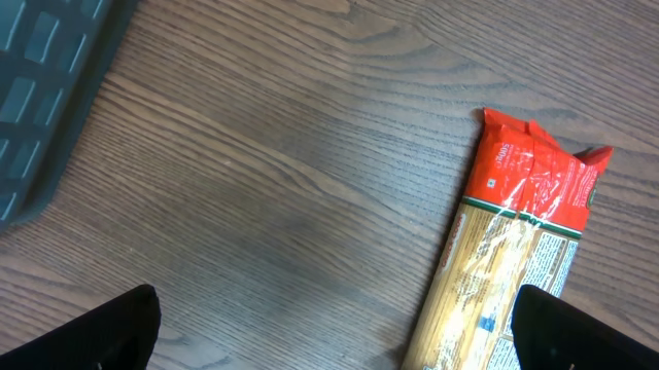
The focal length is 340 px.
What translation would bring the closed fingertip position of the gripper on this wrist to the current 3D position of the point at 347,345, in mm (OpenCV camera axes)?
(14, 91, 164)

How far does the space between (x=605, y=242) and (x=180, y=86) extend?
34.7cm

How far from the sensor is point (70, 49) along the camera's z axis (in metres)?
0.196

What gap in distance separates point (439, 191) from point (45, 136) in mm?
269

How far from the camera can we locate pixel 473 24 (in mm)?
249

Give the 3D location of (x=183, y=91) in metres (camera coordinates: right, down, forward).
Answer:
(-0.112, -0.072, 0.253)

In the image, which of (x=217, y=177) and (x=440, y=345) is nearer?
(x=440, y=345)

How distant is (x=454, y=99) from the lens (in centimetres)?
25.1

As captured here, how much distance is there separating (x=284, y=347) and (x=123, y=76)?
243 mm

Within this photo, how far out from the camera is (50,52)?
0.184 metres

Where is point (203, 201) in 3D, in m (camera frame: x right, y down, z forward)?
(-0.098, 0.012, 0.256)

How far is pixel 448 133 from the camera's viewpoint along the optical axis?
0.252 metres

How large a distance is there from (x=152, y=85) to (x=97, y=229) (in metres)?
0.120

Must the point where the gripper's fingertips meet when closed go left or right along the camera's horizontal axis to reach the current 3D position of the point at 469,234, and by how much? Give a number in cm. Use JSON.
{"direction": "right", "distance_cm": 9.6}

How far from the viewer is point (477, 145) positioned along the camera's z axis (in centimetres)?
25.2

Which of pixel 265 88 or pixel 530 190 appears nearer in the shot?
pixel 530 190

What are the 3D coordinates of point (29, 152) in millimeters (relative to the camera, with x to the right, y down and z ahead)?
(-185, -21, 203)

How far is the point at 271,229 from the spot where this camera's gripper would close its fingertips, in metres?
0.167

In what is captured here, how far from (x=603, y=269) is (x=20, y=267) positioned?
17.91 inches

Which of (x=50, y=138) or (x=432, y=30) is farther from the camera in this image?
(x=432, y=30)

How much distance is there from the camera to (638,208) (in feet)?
0.830

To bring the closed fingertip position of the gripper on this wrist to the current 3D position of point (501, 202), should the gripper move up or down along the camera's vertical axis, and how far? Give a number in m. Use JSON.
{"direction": "up", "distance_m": 0.023}

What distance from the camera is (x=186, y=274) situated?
259 millimetres

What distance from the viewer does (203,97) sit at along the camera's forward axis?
253 mm

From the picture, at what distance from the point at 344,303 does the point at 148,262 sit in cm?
15.5
